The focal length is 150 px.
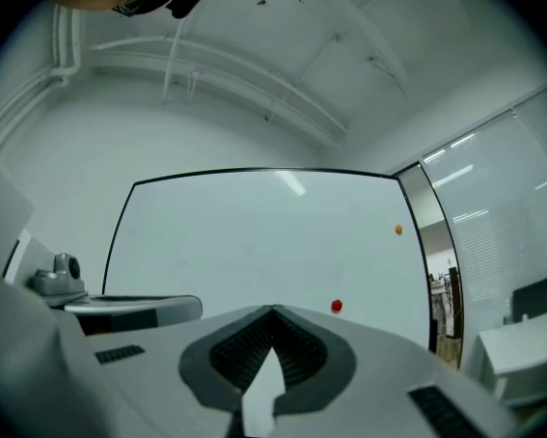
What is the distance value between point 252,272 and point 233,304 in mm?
94

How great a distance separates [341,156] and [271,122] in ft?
3.904

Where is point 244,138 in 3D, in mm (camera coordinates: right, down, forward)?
(-331, -933, 1564)

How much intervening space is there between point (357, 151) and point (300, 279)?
2.185 meters

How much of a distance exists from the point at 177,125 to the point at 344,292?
1.760 m

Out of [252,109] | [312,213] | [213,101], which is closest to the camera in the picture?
[312,213]

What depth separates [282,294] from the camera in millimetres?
335

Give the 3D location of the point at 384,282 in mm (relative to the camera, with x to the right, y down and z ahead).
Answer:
(321, 178, 336)

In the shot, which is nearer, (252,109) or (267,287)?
(267,287)

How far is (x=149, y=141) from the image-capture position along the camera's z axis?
0.946 m

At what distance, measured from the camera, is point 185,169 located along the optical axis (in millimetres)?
1072

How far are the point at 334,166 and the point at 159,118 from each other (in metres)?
2.361

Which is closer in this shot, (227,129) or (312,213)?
(312,213)

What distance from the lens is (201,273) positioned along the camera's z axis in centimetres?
35.8

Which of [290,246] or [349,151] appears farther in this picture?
[349,151]

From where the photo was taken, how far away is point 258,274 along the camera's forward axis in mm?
359

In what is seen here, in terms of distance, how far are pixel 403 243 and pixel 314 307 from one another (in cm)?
36.6

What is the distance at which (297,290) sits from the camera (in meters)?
0.338

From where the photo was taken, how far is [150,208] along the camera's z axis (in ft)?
1.500

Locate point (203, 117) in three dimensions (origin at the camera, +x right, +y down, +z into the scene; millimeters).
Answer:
(-762, -1121, 1339)

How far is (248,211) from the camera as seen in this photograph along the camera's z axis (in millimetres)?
440

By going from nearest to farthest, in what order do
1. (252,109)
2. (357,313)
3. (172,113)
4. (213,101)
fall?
(357,313) → (172,113) → (213,101) → (252,109)

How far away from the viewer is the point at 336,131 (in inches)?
83.13
